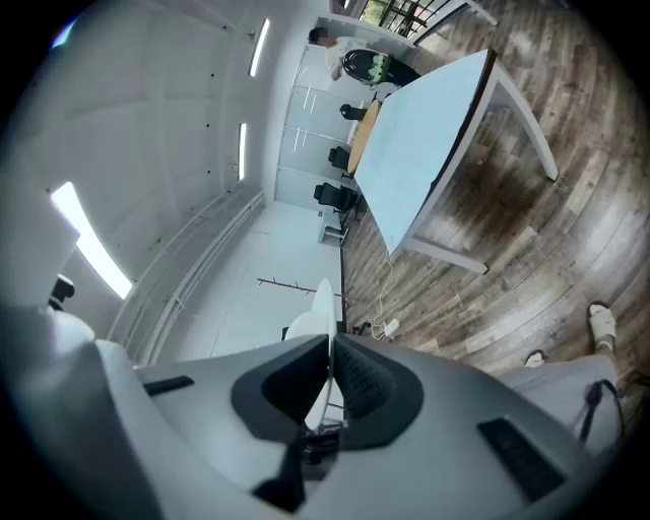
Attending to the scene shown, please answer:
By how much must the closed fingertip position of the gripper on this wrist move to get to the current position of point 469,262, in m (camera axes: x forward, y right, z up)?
(0.548, 0.753, 0.041)

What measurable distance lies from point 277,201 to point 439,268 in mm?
4646

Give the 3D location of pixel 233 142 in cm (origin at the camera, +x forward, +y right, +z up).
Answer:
(278.9, -232.7, 282.5)

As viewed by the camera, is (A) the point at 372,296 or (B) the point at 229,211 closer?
(A) the point at 372,296

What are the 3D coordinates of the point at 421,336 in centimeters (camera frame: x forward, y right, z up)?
(110.2, 77.2, -64.3)

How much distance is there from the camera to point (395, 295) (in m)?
1.594

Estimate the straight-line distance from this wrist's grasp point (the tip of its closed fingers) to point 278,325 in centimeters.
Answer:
268.0

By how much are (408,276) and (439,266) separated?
1.258 ft

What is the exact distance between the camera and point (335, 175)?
3885 millimetres

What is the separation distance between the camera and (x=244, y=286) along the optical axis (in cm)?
267.7

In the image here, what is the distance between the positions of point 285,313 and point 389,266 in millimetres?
1902

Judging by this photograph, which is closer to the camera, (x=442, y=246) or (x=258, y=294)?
(x=442, y=246)

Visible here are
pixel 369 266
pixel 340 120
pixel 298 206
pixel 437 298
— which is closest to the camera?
pixel 437 298

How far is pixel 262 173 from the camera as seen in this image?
12.379 feet

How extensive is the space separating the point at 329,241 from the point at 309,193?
1.606m

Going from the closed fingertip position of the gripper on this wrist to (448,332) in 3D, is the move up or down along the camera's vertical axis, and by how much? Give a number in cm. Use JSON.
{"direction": "down", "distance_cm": 46.6}

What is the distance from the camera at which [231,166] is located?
311.9 cm

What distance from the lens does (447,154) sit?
1.054 ft

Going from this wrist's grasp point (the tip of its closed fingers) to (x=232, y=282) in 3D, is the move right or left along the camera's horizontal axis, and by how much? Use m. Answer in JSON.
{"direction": "left", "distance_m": 1.880}

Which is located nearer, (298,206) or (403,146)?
(403,146)

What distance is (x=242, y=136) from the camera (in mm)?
2238

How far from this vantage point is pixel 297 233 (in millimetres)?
3986

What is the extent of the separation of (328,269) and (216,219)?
296.4 cm

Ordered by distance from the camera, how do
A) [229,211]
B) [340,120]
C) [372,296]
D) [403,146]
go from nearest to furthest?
[403,146] → [372,296] → [340,120] → [229,211]

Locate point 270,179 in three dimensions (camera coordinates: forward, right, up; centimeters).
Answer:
(392.4, -169.3, 231.1)

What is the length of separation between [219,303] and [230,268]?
2.530 ft

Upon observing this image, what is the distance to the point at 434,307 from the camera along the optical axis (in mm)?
1070
